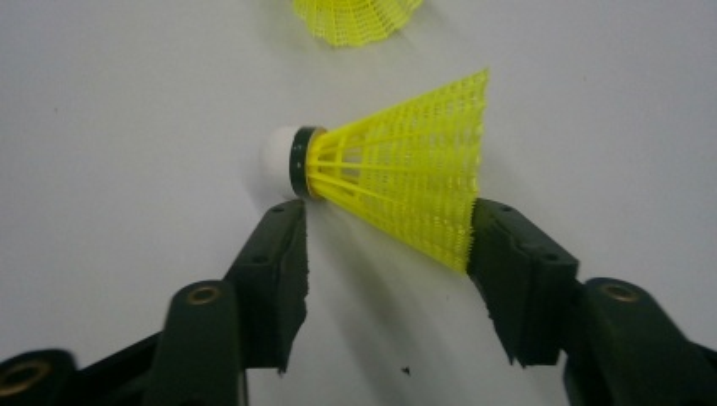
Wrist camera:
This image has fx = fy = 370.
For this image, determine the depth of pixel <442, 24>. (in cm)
18.6 cm.
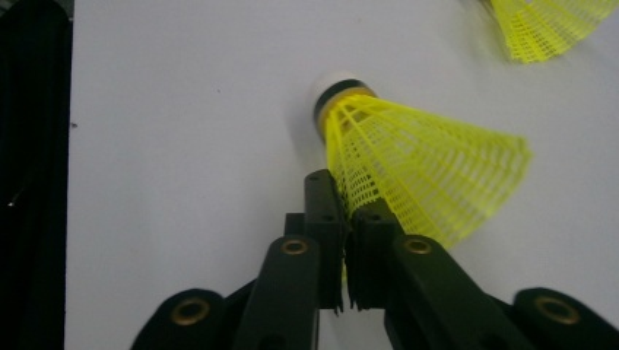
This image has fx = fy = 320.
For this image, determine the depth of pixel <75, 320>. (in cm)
10.1 cm.
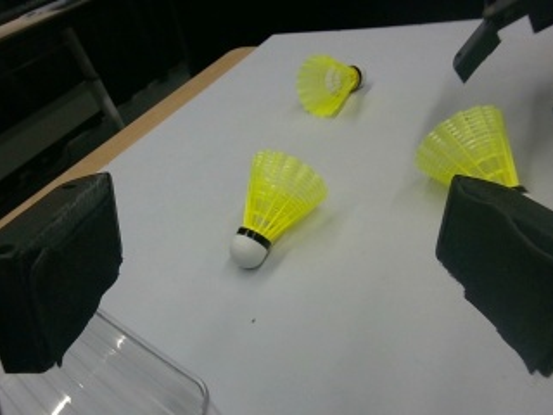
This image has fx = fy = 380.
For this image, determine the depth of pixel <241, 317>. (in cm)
24.6 cm.
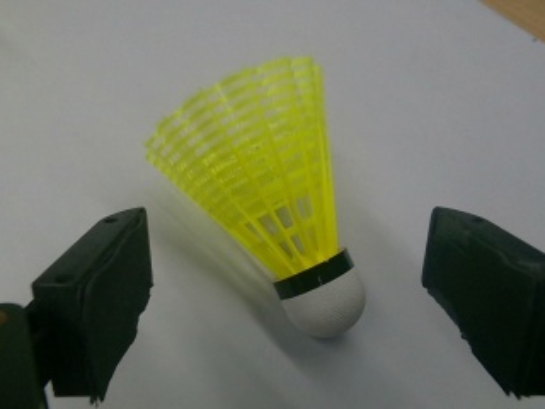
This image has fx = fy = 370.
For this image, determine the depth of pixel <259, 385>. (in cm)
11.6 cm.
